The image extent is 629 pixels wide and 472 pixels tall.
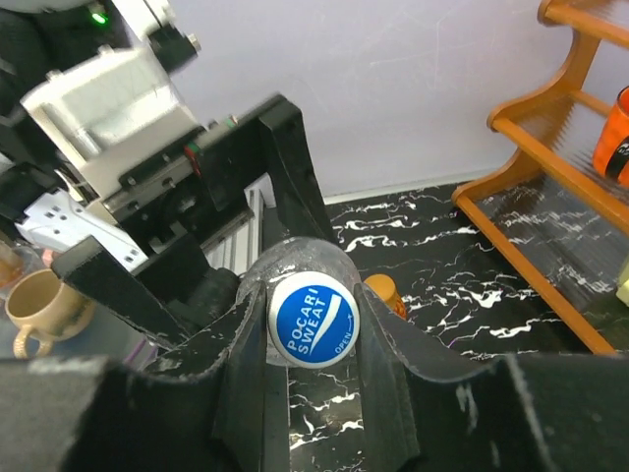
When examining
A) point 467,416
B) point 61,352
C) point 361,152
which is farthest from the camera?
point 361,152

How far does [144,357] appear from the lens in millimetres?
554

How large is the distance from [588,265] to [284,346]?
1.894ft

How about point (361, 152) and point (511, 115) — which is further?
point (361, 152)

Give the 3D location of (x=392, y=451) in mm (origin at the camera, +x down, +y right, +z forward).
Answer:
(43, 15, 77)

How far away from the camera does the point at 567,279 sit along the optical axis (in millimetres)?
537

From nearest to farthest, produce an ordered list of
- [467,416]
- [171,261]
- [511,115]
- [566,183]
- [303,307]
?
[467,416] → [303,307] → [171,261] → [566,183] → [511,115]

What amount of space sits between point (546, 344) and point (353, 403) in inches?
10.15

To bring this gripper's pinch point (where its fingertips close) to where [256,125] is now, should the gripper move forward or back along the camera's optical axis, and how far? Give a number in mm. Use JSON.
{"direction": "forward", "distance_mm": 43}

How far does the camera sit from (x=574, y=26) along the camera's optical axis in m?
0.417

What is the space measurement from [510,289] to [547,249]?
0.097m

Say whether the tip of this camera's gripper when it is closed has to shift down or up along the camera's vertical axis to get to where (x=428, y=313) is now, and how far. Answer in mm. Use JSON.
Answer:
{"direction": "down", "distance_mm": 83}

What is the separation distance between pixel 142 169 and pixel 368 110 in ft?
1.721

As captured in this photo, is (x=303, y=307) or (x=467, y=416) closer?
(x=467, y=416)

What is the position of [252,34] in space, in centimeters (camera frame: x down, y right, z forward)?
(-28.7, -9.3, 53.5)

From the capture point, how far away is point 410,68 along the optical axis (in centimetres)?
58.7

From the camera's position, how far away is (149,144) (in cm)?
15.8

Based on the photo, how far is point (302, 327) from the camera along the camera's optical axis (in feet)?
0.415

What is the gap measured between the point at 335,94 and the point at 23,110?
0.488 metres

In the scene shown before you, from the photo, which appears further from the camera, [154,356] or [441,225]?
[441,225]

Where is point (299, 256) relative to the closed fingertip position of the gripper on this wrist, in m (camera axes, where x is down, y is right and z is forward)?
(-0.013, -0.006, 0.005)

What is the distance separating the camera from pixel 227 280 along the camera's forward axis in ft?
1.520

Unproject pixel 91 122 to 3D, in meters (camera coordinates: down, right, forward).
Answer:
(-0.041, -0.079, 0.132)

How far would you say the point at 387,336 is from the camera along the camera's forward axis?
91mm

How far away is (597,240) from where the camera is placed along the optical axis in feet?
1.862

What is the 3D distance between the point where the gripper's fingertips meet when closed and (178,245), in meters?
0.097

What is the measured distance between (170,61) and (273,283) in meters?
0.094
